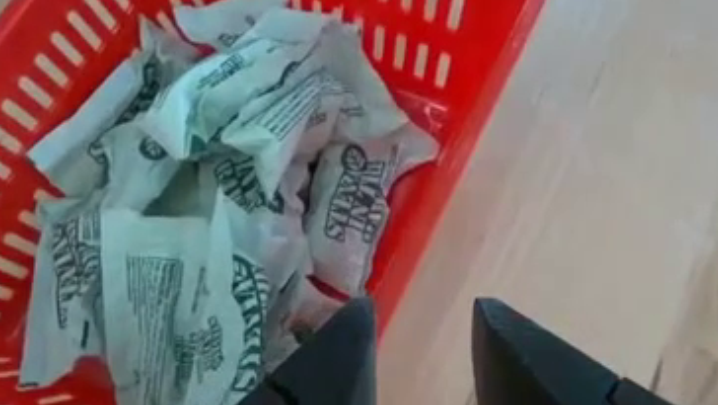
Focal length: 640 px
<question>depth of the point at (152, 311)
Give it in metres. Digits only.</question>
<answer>0.150</answer>
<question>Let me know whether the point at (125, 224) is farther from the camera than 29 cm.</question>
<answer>No</answer>
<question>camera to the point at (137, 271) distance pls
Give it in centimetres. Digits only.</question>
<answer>14.9</answer>
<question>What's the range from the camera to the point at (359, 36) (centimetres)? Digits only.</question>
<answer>19.5</answer>
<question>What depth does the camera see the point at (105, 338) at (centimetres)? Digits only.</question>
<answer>15.2</answer>
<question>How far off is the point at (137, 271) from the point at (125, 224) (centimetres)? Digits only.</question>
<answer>1.1</answer>
